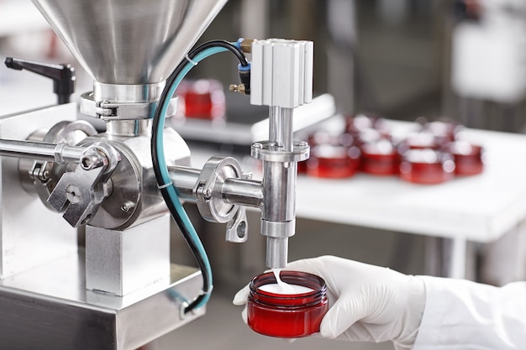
Q1. is the filling nozzle at (281, 148) thinner than 6 cm across
Yes or no?
A1. Yes.

Q2. How far does the machine knob extend at its longest (cm)? Use a full sentence.
A2. The longest measurement of the machine knob is around 7.5 cm.

Q3. will need to grip the red plastic jar at (286, 305), how wide is it
Answer in cm. Use a full sentence.
A3. The red plastic jar at (286, 305) has a width of 7.2 cm.

Q4. Length of the filling nozzle at (281, 148) (longest side) (cm)? Use a full sentence.
A4. The estimated length of the filling nozzle at (281, 148) is 19.5 cm.

Q5. How long would the horizontal metal pipe at (227, 187) be if I held it up to a ruler (cm)? Use a full sentence.
A5. The overall length of the horizontal metal pipe at (227, 187) works out to 8.5 cm.

Q6. length the metal bracket at (121, 108) please
Answer in cm. Use a full sentence.
A6. Taking its longest dimension, the metal bracket at (121, 108) measures about 8.9 cm.

Q7. how far the red plastic jar at (286, 305) from the machine knob at (51, 73)
Answer in cm. Use a full sentence.
A7. As the crow flies, the red plastic jar at (286, 305) to the machine knob at (51, 73) is 36.8 cm.

